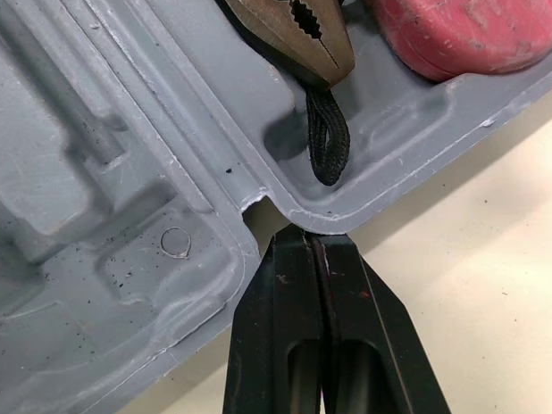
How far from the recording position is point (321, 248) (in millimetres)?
79

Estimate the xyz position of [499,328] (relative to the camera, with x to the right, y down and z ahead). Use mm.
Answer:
(69, 38, 107)

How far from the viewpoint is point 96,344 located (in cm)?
9.4

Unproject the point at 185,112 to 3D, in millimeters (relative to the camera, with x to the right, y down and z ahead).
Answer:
(-21, -22, 82)

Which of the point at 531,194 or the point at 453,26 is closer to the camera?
the point at 453,26

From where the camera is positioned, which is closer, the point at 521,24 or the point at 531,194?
the point at 521,24

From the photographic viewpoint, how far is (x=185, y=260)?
0.095 m

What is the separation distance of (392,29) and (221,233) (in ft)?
0.232

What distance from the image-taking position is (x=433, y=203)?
10.5 centimetres

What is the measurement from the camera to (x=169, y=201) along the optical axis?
95 millimetres

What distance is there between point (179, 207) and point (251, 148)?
2.8 cm

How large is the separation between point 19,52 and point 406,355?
0.348 ft

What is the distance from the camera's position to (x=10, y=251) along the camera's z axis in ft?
0.292

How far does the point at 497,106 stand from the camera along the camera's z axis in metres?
0.088

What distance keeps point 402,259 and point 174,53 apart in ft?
0.276

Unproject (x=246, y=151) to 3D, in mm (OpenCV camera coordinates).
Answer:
(-7, -13, 82)

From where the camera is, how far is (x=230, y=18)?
84 millimetres

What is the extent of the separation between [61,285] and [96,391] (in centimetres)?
3.0

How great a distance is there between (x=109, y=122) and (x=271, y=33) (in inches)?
1.77

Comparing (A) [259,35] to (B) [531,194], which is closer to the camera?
(A) [259,35]

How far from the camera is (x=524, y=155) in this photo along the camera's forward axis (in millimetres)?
105
